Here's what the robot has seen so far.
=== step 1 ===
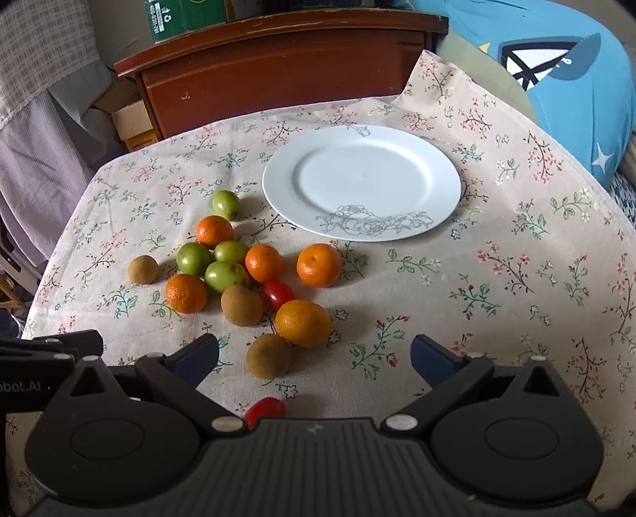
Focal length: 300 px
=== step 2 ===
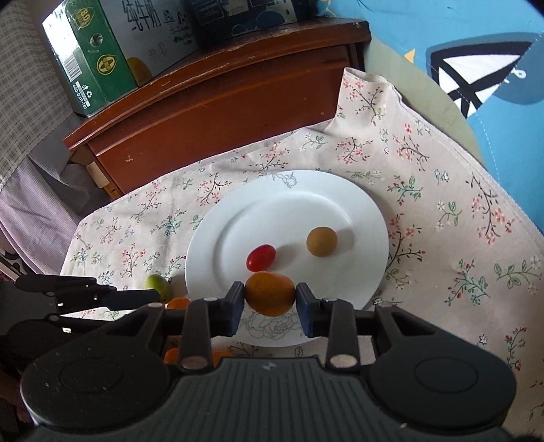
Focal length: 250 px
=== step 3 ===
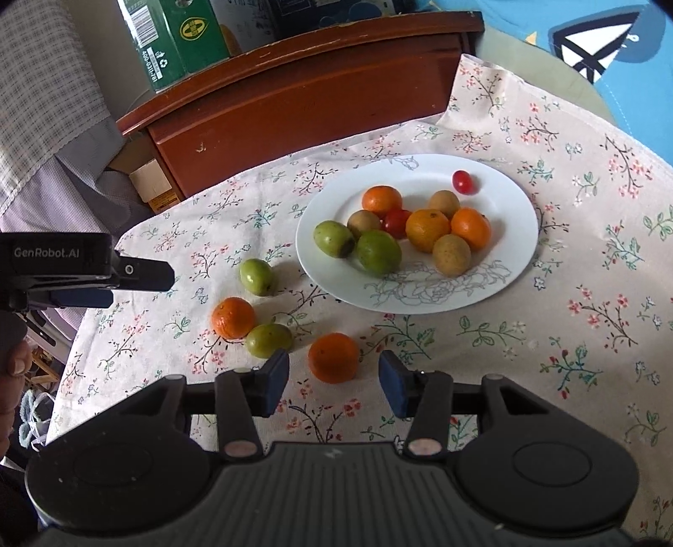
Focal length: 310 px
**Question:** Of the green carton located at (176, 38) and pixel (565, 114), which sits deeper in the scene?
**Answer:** The green carton located at (176, 38)

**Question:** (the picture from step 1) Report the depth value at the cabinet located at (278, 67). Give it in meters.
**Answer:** 0.355 m

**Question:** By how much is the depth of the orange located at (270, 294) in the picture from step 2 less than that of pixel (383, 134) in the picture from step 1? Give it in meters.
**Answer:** 0.203 m

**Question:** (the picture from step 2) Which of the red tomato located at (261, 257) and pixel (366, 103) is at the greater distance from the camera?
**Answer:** Pixel (366, 103)

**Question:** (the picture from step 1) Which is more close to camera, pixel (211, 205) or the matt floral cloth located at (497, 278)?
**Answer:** The matt floral cloth located at (497, 278)

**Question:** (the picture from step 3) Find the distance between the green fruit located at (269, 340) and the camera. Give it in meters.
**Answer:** 0.197 m

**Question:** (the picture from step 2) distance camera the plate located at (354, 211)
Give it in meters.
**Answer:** 0.246 m

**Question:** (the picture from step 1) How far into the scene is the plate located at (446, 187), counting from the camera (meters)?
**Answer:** 0.271 m

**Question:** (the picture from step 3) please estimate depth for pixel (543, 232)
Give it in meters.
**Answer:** 0.217 m

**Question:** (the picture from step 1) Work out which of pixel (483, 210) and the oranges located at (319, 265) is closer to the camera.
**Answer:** The oranges located at (319, 265)

